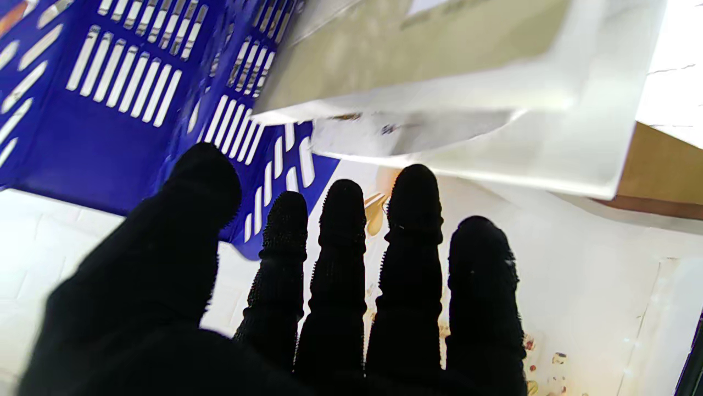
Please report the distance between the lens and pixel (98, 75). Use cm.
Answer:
20.9
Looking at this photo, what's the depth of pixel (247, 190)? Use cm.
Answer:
27.8
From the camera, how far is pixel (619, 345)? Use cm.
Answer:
54.1
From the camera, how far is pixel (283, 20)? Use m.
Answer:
0.258
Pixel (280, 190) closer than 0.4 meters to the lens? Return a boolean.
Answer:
true
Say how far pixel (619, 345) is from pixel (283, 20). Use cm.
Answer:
75.3
